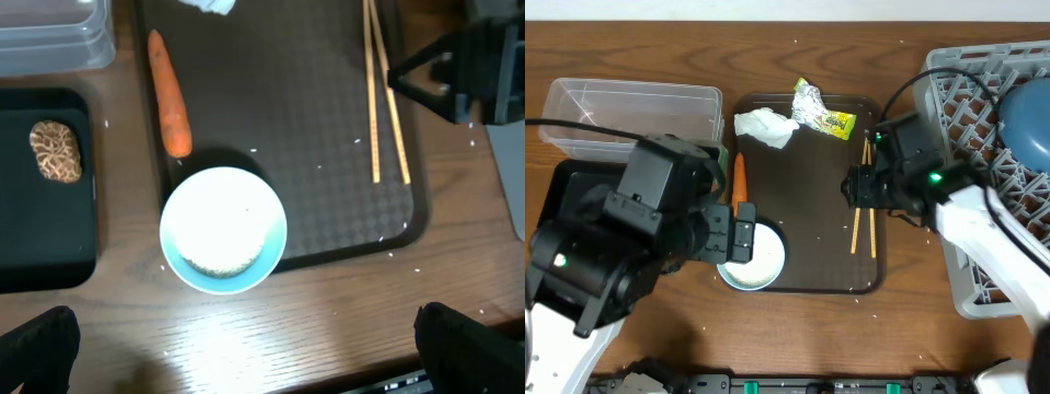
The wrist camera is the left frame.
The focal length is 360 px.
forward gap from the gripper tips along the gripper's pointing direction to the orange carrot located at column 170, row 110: 29 cm
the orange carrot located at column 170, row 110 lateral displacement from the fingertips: 8 cm to the left
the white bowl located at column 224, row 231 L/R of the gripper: left
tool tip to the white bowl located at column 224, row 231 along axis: 25 cm
